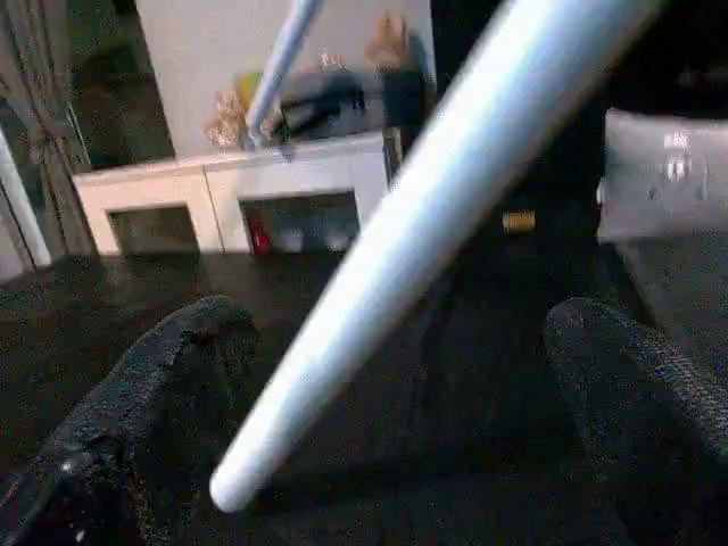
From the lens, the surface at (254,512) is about 28.3 cm away.
